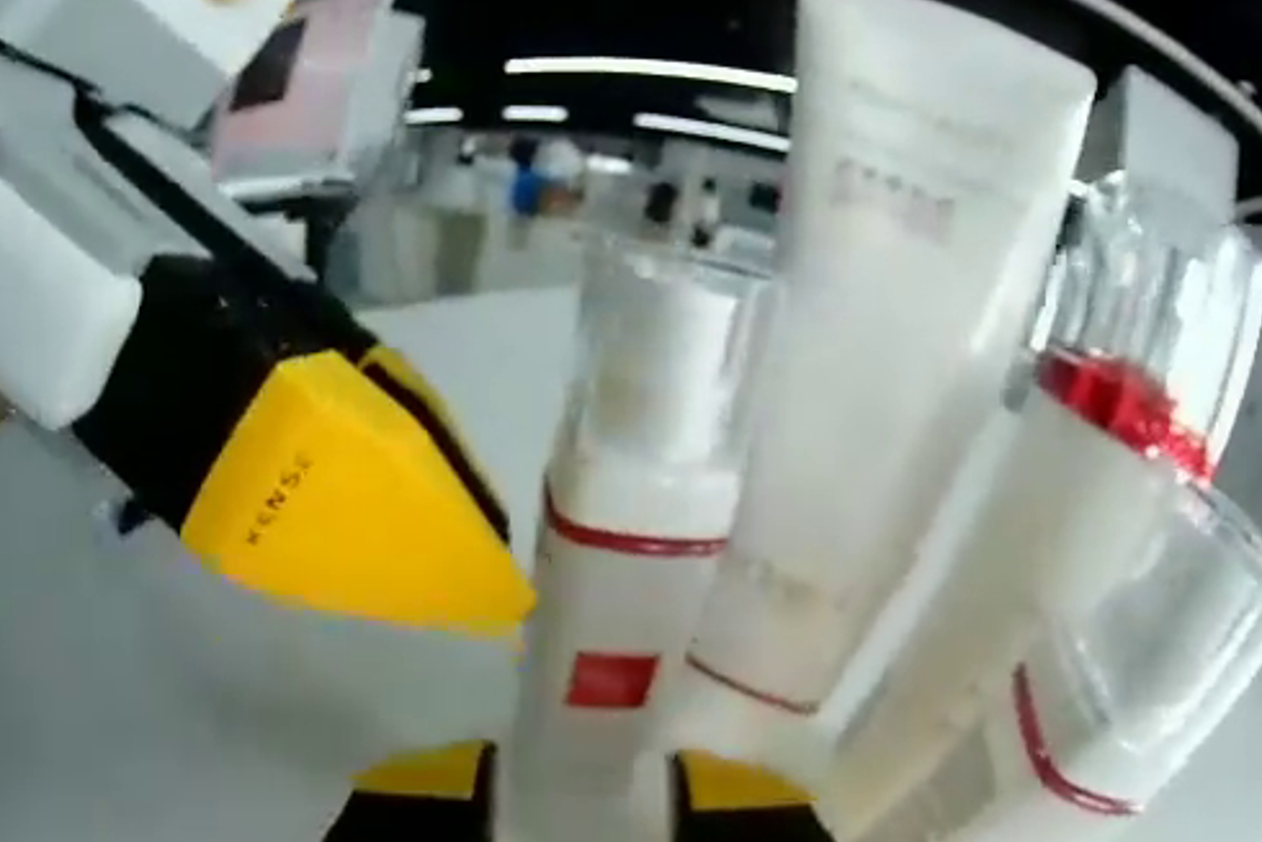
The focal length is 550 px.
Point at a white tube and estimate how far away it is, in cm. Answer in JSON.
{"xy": [938, 130], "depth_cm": 6.4}
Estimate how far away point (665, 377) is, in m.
0.07
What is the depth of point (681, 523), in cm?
7.2
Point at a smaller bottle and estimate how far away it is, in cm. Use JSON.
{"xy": [650, 439], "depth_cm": 6.9}
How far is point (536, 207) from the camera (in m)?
2.55
